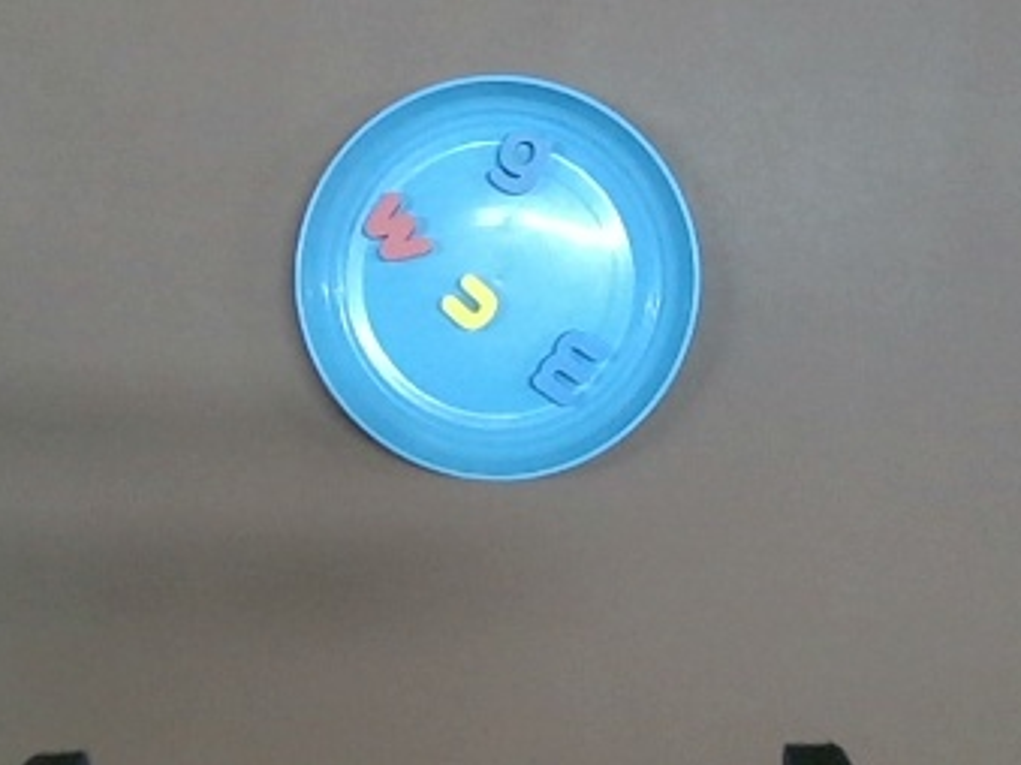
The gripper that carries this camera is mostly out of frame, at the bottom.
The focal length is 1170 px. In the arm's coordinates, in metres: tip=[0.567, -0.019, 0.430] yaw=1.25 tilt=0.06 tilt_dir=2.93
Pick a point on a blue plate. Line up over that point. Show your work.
Blue plate: pixel (606, 182)
Spot straight below the gripper: (495, 413)
Error right in the picture ≈ 0.057 m
Error up in the picture ≈ 0.115 m
Picture right, in the arm's axes = (cos(yaw), sin(yaw)) = (cos(1.25), sin(1.25)) = (0.315, 0.949)
Picture up, in the arm's axes = (-sin(yaw), cos(yaw)) = (-0.949, 0.315)
Move = error right × picture right + error up × picture up = 0.057 × (0.315, 0.949) + 0.115 × (-0.949, 0.315) = (-0.091, 0.090) m
New position = tip + move = (0.567, -0.019) + (-0.091, 0.090) = (0.476, 0.071) m
Distance to move = √((-0.091)² + 0.090²) = 0.128 m
Lined up before the move (within 0.02 m)? 0.128 ≥ 0.02, so no
